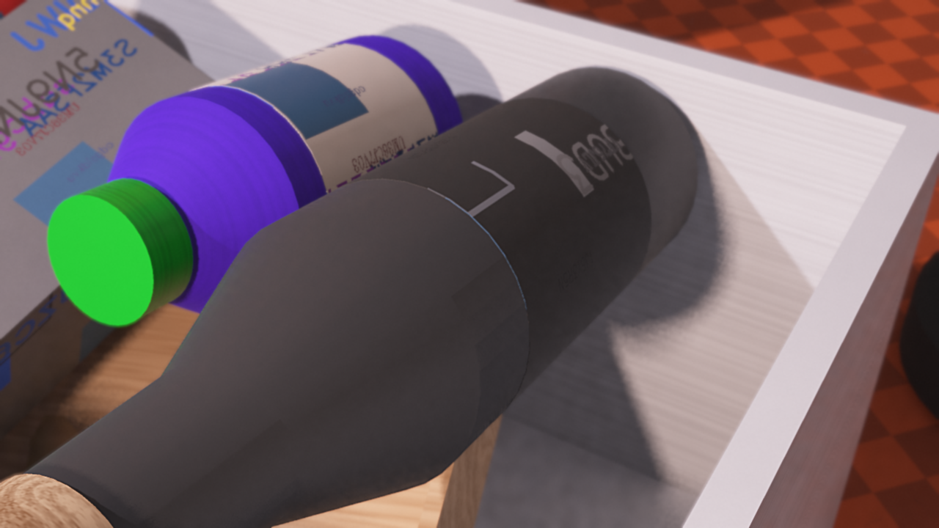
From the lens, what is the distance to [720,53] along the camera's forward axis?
2.228 feet

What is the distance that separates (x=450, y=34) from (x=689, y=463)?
0.170 meters

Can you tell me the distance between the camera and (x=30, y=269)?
0.316 metres

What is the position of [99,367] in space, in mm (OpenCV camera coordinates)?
(-116, 33, 380)

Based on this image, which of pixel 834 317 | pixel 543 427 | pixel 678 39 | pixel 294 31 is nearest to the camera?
pixel 834 317

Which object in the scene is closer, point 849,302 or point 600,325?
point 849,302

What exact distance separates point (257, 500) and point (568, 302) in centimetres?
9.4

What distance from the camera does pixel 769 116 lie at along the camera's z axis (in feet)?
1.076

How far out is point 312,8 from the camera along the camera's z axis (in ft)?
1.287

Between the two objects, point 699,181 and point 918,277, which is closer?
point 699,181

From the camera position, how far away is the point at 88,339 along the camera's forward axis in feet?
1.216

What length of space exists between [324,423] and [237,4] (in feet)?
0.794

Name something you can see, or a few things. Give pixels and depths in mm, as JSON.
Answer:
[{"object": "bottle", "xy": [238, 170], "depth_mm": 272}]

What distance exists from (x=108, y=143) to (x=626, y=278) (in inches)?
5.96

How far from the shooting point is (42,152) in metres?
0.334

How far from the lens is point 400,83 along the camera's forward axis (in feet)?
1.068

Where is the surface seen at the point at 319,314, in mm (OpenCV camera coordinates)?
(-26, 9, 210)

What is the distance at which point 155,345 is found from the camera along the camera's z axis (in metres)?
0.385
